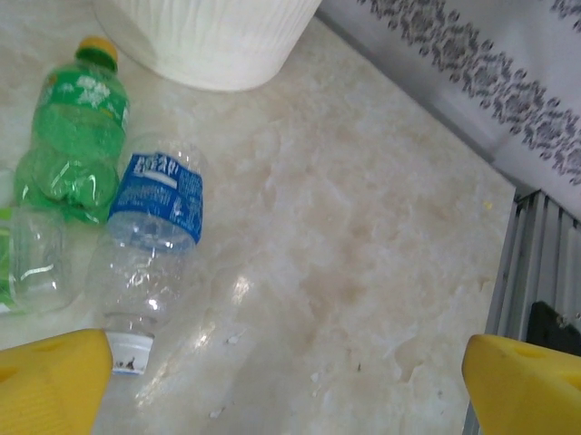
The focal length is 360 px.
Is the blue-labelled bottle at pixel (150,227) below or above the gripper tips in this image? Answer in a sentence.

In the image, the blue-labelled bottle at pixel (150,227) is above the gripper tips.

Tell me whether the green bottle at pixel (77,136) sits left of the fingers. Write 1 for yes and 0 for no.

1

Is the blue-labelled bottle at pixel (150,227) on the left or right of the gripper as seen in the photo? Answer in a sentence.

For alignment with the blue-labelled bottle at pixel (150,227), the direction of travel is left.

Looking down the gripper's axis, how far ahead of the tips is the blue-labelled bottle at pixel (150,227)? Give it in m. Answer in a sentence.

The blue-labelled bottle at pixel (150,227) lies ahead of the gripper tips, along the gripper axis, by 0.131 m.

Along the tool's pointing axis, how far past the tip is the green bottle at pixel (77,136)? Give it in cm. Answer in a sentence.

The fingertips would come level with the green bottle at pixel (77,136) after a forward move of 16.6 cm.

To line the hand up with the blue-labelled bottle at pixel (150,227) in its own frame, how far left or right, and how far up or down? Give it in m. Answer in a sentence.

In the end effector's frame, pointing the fingers straight at the blue-labelled bottle at pixel (150,227) calls for a shift of 0.087 m left and 0.031 m down.

